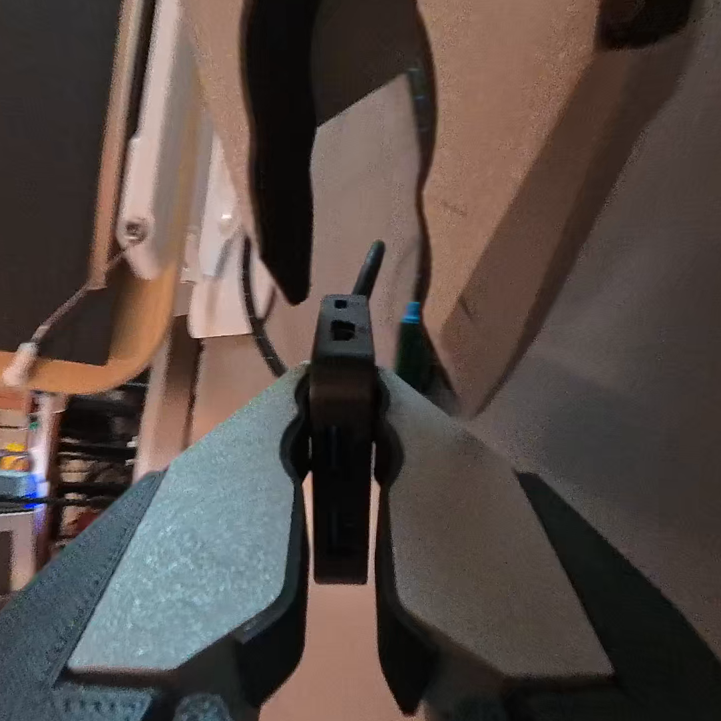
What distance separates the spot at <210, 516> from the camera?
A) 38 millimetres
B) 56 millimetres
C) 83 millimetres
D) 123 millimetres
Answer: C) 83 millimetres
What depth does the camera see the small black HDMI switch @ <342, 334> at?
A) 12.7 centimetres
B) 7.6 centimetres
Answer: A) 12.7 centimetres
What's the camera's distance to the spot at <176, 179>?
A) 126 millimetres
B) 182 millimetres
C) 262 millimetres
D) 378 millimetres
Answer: C) 262 millimetres
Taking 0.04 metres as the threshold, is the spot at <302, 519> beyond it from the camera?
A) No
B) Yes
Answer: B) Yes
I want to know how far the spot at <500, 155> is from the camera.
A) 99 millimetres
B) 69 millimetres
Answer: B) 69 millimetres
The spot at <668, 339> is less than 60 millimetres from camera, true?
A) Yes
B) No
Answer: B) No
